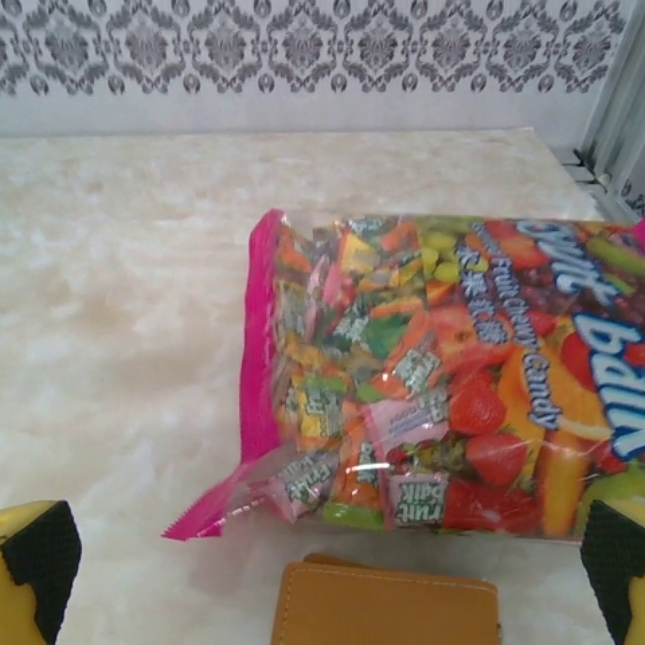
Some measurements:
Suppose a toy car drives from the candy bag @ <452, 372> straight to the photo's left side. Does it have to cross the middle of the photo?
yes

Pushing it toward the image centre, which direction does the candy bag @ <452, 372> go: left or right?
left

